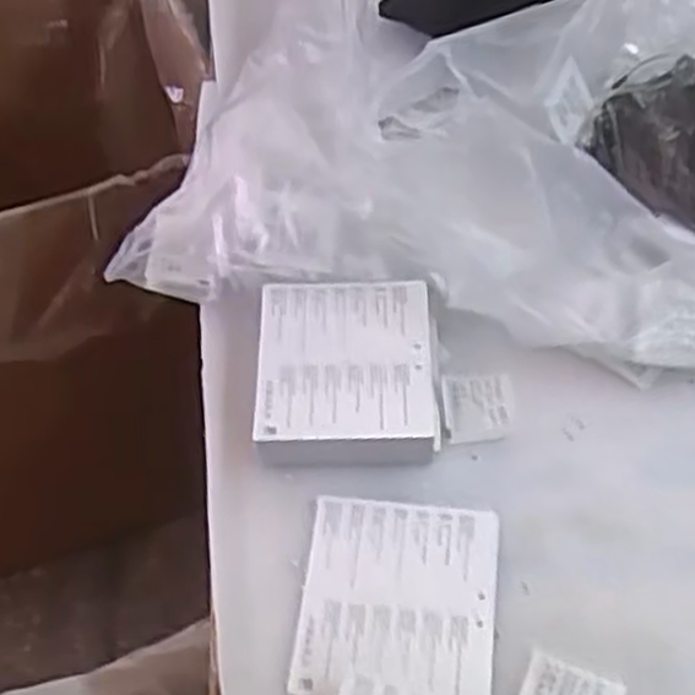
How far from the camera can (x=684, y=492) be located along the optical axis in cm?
48.2

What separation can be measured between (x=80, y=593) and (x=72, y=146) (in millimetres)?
603

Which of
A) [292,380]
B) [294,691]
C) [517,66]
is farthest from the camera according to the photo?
[517,66]

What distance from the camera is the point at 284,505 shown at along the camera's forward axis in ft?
1.606

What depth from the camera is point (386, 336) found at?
1.688 feet

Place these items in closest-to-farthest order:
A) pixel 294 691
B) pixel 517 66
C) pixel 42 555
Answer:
1. pixel 294 691
2. pixel 517 66
3. pixel 42 555

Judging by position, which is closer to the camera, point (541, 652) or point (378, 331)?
point (541, 652)

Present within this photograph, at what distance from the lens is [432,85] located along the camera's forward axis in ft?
1.931

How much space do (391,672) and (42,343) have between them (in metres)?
0.657

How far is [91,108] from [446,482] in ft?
3.152

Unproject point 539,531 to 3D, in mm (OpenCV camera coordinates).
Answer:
(94, 90, 473)

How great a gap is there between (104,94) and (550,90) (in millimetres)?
846

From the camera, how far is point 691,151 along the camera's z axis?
545mm

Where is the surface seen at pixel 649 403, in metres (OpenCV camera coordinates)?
(0.160, 0.030, 0.516)

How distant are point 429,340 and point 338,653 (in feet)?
0.571

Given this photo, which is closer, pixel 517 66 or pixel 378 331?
pixel 378 331

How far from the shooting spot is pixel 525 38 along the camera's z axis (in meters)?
0.604

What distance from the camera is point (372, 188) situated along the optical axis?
51.3 cm

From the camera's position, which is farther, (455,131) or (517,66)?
(517,66)

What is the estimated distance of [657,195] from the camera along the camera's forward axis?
55.8cm

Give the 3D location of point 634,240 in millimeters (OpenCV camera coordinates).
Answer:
(154, -57, 524)

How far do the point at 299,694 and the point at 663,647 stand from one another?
6.53 inches

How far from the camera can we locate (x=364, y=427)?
1.608 ft
